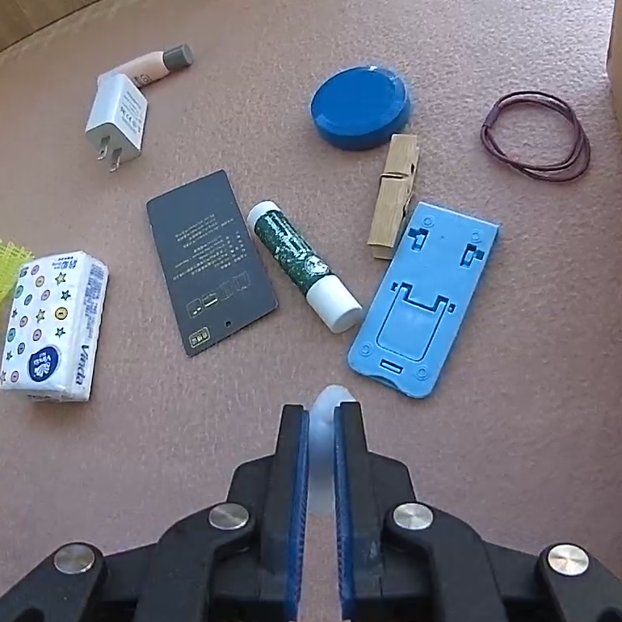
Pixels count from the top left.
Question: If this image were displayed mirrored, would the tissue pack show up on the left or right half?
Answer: Right

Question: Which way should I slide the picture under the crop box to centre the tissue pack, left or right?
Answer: Right

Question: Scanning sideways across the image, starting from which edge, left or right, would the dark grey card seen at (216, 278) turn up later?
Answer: Right

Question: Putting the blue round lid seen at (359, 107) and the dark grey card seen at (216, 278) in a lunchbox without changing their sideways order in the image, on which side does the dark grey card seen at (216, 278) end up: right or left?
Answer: Left

